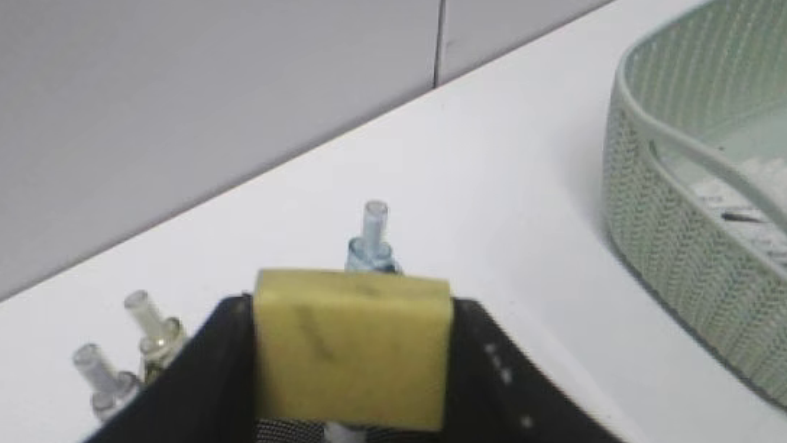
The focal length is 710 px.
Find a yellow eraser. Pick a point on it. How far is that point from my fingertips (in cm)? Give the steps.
Where the fingertips would meet: pixel (349, 369), depth ≈ 12.0 cm
Yellow eraser: pixel (350, 343), depth ≈ 11.0 cm
Ahead = object depth − fingertip depth = 11.0 − 12.0 = -1.0 cm
Right of the fingertips ≈ 0.0 cm
Down from the fingertips ≈ -0.7 cm
Total distance = √(ahead² + right² + down²) = √((-1.0)² + 0.0² + (-0.7)²) = 1.2 cm
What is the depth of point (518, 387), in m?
0.089
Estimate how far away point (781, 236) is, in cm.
27.7
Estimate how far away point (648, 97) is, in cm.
29.0
